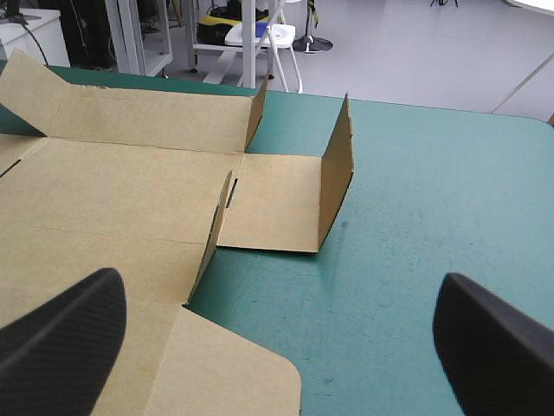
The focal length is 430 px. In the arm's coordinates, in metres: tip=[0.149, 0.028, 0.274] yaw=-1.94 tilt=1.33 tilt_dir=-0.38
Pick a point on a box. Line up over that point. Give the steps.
Box: at (130, 191)
Where the gripper would land: below the picture
Error right in the picture ≈ -0.162 m
Error up in the picture ≈ 0.318 m
Picture right, in the arm's axes = (cos(yaw), sin(yaw)) = (cos(-1.94), sin(-1.94)) = (-0.361, -0.933)
Picture up, in the arm's axes = (-sin(yaw), cos(yaw)) = (0.933, -0.361)
Move = error right × picture right + error up × picture up = -0.162 × (-0.361, -0.933) + 0.318 × (0.933, -0.361) = (0.355, 0.036) m
Target = tip + move = (0.149, 0.028) + (0.355, 0.036) = (0.504, 0.064) m
Distance to move = √(0.355² + 0.036²) = 0.357 m
Lined up before moving (within 0.02 m)? 0.357 ≥ 0.02, so no
